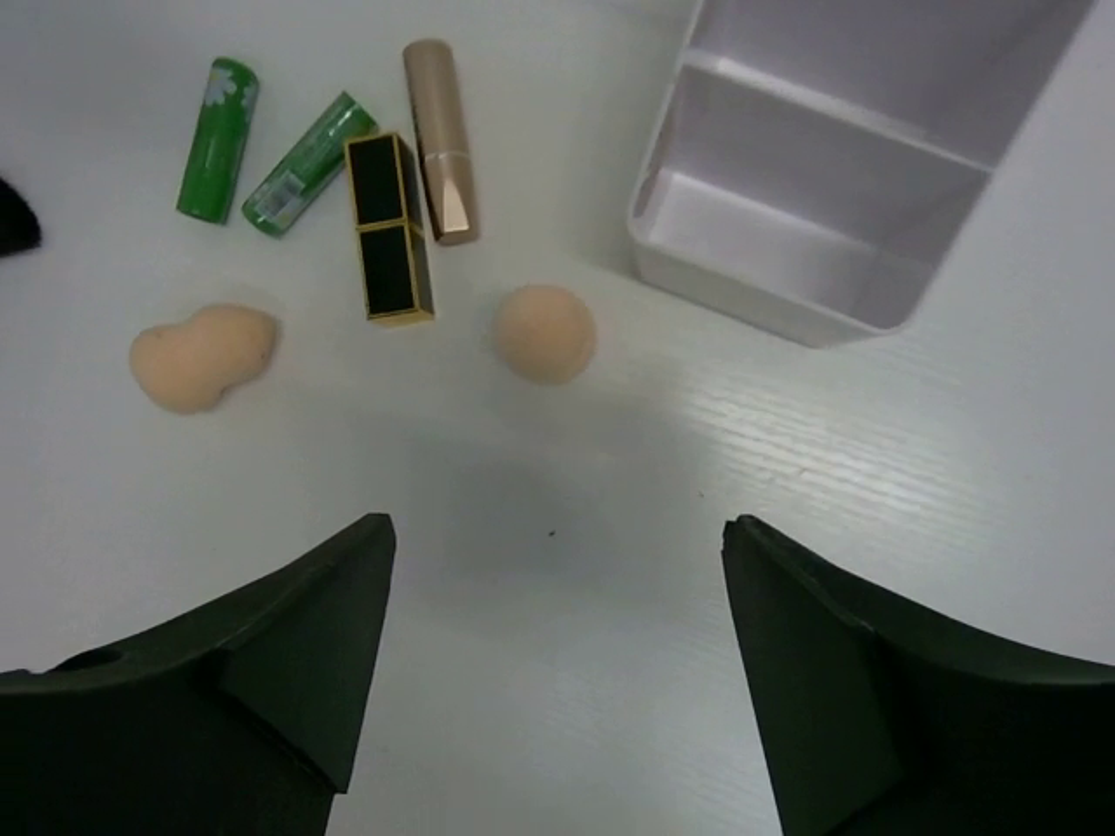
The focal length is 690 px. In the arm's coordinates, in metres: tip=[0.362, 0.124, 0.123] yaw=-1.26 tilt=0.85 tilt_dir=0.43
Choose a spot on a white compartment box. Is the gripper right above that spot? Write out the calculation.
White compartment box: at (819, 194)
Where the gripper would land: (605, 474)
Gap right in the image ≈ 0.080 m
Gap up in the image ≈ 0.105 m
Image right, in the arm's axes = (cos(yaw), sin(yaw)) = (cos(-1.26), sin(-1.26)) = (0.306, -0.952)
Image up, in the arm's axes = (-sin(yaw), cos(yaw)) = (0.952, 0.306)
Move = gap right × image right + gap up × image up = 0.080 × (0.306, -0.952) + 0.105 × (0.952, 0.306) = (0.124, -0.044) m
Goal = tip + move = (0.362, 0.124) + (0.124, -0.044) = (0.486, 0.080) m
Distance to move = √(0.124² + (-0.044)²) = 0.132 m
Lined up (within 0.02 m)? 0.132 ≥ 0.02, so no
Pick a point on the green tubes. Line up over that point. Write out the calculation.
Green tubes: at (218, 141)
Where the gripper would land: (605, 474)
Gap right in the image ≈ -0.163 m
Gap up in the image ≈ 0.143 m
Image right, in the arm's axes = (cos(yaw), sin(yaw)) = (cos(-1.26), sin(-1.26)) = (0.306, -0.952)
Image up, in the arm's axes = (-sin(yaw), cos(yaw)) = (0.952, 0.306)
Move = gap right × image right + gap up × image up = -0.163 × (0.306, -0.952) + 0.143 × (0.952, 0.306) = (0.086, 0.199) m
Goal = tip + move = (0.362, 0.124) + (0.086, 0.199) = (0.448, 0.323) m
Distance to move = √(0.086² + 0.199²) = 0.217 m
Already lined up (within 0.02 m)? 0.217 ≥ 0.02, so no
